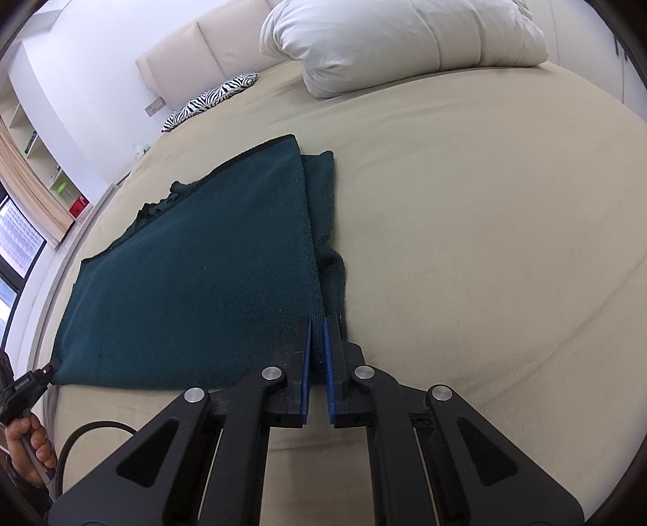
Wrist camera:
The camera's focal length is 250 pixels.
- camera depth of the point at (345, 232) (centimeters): 18
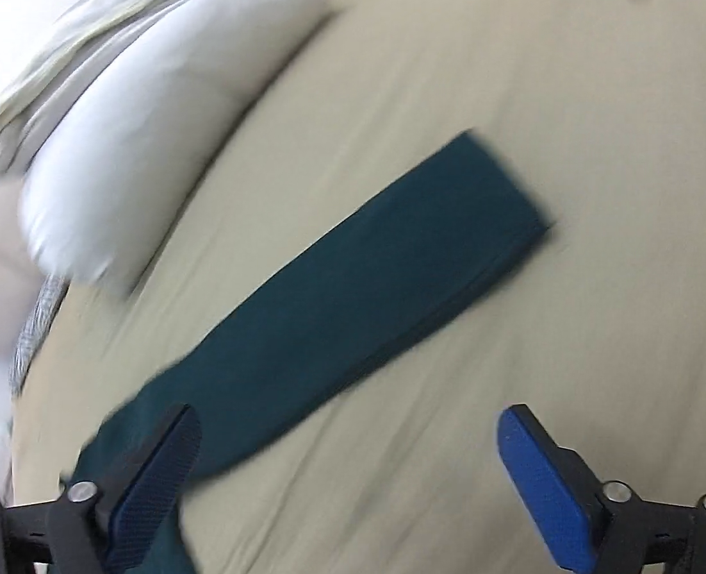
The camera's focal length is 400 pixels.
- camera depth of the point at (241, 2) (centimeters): 48
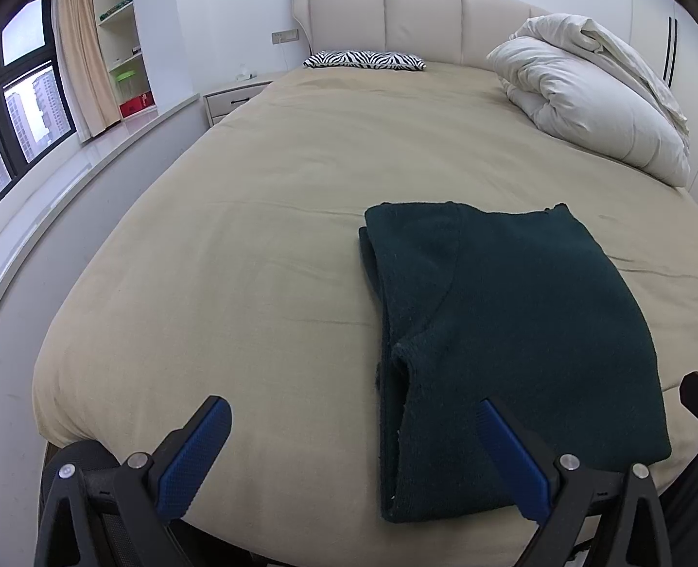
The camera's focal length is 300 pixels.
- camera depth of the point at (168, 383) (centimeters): 18
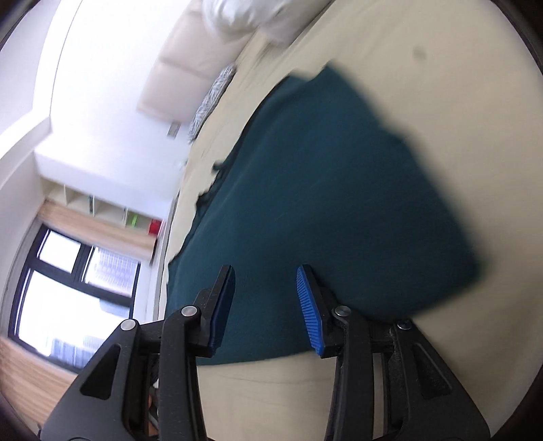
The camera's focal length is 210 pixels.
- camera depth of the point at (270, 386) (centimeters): 10
